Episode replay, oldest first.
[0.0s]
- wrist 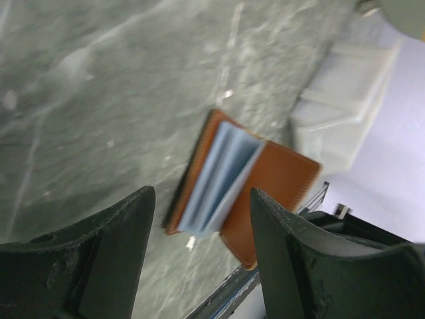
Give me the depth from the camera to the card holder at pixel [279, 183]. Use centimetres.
About 22 cm
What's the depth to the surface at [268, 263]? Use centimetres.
About 11 cm
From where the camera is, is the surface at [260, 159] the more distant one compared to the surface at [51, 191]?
Yes
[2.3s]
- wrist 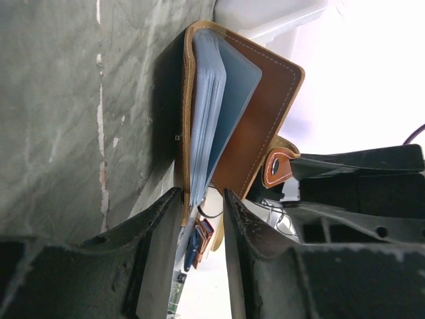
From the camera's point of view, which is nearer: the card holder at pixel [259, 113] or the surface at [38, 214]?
The surface at [38, 214]
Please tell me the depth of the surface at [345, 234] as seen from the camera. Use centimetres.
About 22 cm
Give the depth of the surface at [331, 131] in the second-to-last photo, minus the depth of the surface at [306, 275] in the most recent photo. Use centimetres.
37 cm
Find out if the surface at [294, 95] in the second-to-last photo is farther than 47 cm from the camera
No
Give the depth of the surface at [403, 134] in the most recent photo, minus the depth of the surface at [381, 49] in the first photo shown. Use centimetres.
38 cm
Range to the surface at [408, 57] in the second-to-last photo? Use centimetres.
About 63 cm
